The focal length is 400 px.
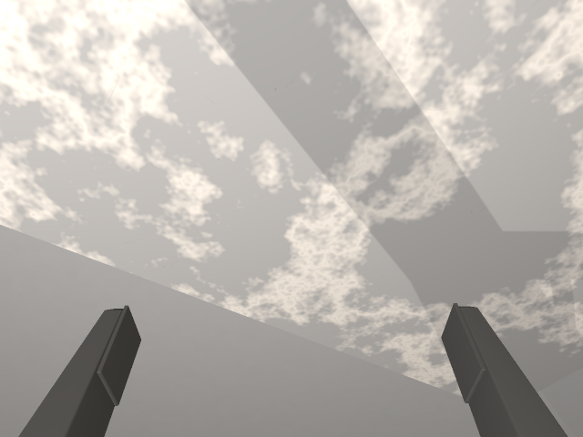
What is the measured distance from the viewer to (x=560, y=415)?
7.496ft

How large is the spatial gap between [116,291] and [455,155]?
4.762 ft

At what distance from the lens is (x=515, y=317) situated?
0.581 meters

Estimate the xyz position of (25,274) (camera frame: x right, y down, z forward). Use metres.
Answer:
(-0.981, 0.207, 1.462)

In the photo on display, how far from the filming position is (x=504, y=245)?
49.1cm

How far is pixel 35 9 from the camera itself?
1.040 ft

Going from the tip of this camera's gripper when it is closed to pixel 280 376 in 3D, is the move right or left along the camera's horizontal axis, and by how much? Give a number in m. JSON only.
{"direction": "left", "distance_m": 0.056}

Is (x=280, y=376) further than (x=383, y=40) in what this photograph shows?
Yes

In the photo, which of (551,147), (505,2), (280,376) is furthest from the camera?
(280,376)

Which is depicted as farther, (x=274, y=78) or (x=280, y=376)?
(x=280, y=376)

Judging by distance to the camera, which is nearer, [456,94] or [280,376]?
[456,94]

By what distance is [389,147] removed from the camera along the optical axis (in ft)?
1.323

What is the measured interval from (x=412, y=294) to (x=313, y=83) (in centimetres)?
32.6

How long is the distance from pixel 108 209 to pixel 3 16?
197 mm

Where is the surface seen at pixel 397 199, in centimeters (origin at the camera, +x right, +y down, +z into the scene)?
(11.9, -2.1, 44.4)

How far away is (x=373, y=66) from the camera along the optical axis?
352 mm

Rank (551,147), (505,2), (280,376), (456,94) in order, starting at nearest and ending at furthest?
(505,2) < (456,94) < (551,147) < (280,376)

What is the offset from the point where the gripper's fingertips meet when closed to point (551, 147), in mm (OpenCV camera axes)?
(269, -100, 306)

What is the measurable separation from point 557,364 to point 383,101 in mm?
583

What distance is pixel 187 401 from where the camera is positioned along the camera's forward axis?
2056 millimetres

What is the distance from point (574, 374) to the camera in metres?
2.013

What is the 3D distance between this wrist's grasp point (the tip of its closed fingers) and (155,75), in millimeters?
316

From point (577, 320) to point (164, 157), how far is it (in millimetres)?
626

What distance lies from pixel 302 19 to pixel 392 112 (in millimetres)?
120

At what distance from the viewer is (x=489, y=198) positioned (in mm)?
447

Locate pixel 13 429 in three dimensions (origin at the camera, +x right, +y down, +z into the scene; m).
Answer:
(-1.536, 1.164, 2.184)
